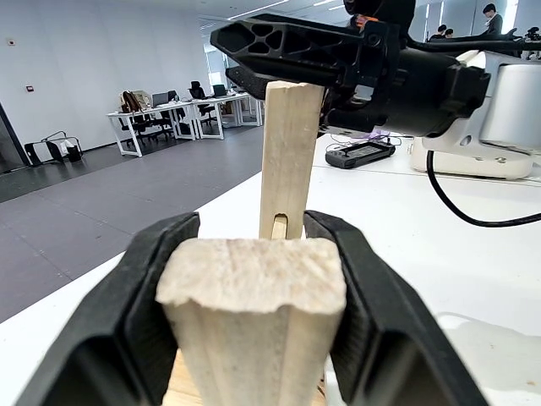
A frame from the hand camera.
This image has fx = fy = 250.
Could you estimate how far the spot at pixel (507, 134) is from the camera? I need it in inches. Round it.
6
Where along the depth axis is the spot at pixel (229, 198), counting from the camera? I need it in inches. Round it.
24
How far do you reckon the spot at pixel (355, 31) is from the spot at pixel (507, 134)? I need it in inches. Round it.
4
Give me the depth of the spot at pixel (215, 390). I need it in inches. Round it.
3
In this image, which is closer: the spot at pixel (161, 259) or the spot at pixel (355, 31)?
spot at pixel (161, 259)
